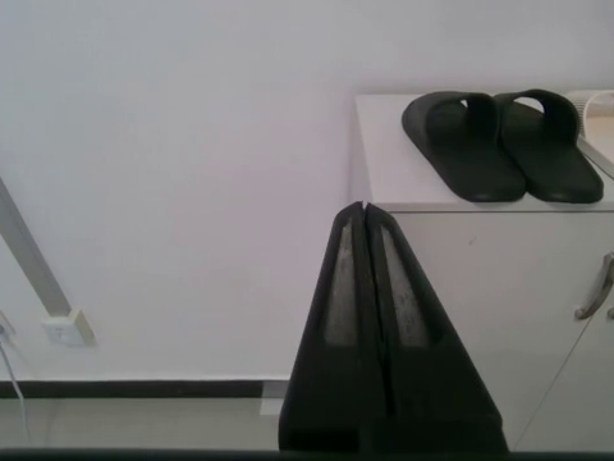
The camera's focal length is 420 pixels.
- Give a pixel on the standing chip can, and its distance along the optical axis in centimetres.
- I can't spot any standing chip can.
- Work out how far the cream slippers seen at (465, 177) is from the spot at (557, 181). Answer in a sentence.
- I don't see the cream slippers anywhere in the frame.
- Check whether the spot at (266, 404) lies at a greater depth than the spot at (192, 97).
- Yes.
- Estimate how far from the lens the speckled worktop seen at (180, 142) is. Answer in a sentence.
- This photo doesn't show any speckled worktop.
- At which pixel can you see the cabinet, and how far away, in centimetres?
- (499, 295), 38.9 centimeters
